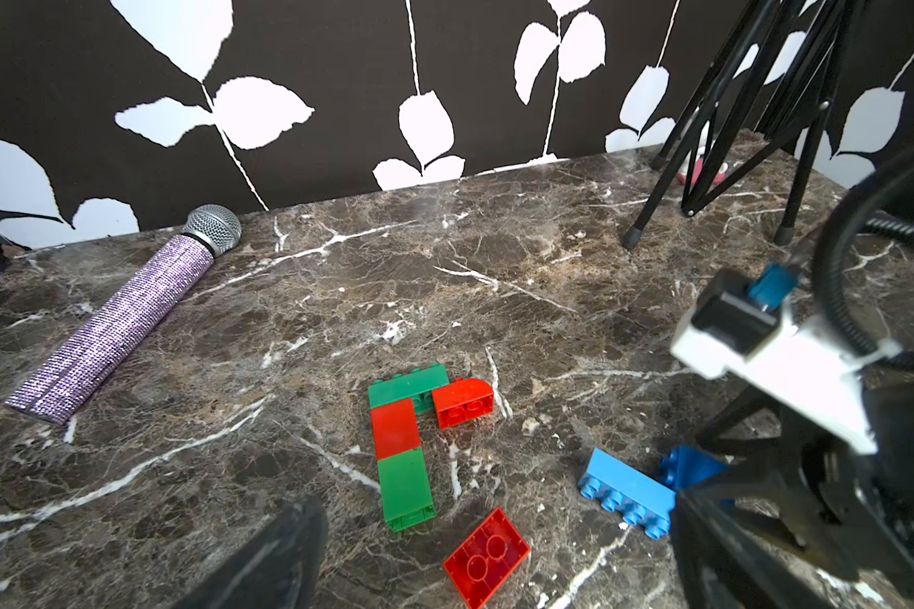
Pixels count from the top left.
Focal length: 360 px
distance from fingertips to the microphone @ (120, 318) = 403 mm
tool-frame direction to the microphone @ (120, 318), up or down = down
